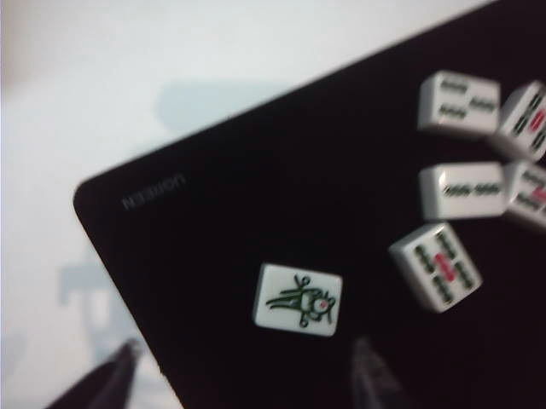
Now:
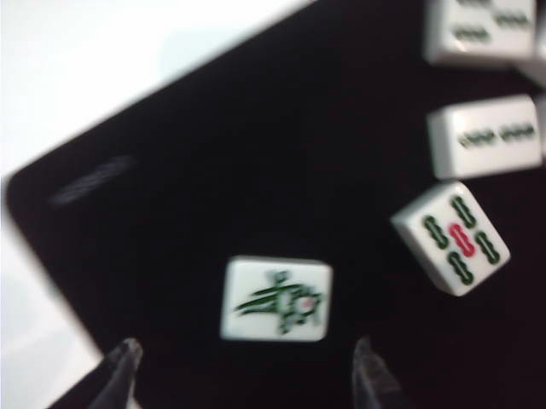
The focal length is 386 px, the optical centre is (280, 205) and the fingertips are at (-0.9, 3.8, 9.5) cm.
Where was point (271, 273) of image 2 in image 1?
[295, 277]
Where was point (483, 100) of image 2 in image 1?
[462, 163]
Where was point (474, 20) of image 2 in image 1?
[454, 102]
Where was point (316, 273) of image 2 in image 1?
[330, 281]
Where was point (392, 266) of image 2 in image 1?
[387, 285]
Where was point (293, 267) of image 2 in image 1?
[312, 275]
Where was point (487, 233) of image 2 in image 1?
[465, 263]
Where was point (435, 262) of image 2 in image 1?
[423, 284]
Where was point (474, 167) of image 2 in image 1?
[455, 211]
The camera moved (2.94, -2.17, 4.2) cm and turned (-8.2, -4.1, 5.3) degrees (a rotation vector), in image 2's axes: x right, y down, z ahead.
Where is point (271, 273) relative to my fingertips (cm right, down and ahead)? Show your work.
Same point in image 1: (295, 277)
Lens distortion: small
Without the rotation = (295, 277) rotated by (8.2, 4.1, -5.3) degrees = (326, 218)
Shift in x = 326 - 271 = 55 px
Pixels from centre = 326 - 280 = 46 px
Depth = (focal length * move right - pixels from centre * move ahead) / shift = (386 * 2.94 - 46 * 4.2) / 55 = (1134.84 - 193.2) / 55 = 941.64 / 55 = 17.1 cm
Right of the camera = (x - centre x) * depth / focal length = (271 - 280) * 17.1 / 386 = -0.4 cm
Down from the camera = (y - centre y) * depth / focal length = (273 - 205) * 17.1 / 386 = 3.0 cm
Offset = (right, down, depth) - fingertips = (-0.4, 3.0, 17.1) - (-0.9, 3.8, 9.5) = (0.5, -0.8, 7.6) cm
Between the fingers? no
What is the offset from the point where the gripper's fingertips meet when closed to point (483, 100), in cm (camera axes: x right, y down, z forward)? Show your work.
Same point in image 1: (462, 163)
Lens distortion: small, but the point shifts too little to triangulate reliably
Depth by eye: about 20.3 cm
Right of the camera = (x - centre x) * depth / focal length = (483 - 280) * 20.3 / 386 = 10.7 cm
Down from the camera = (y - centre y) * depth / focal length = (100 - 205) * 20.3 / 386 = -5.5 cm
Offset = (right, down, depth) - fingertips = (10.7, -5.5, 20.3) - (-0.9, 3.8, 9.5) = (11.6, -9.3, 10.8) cm
Between the fingers? no
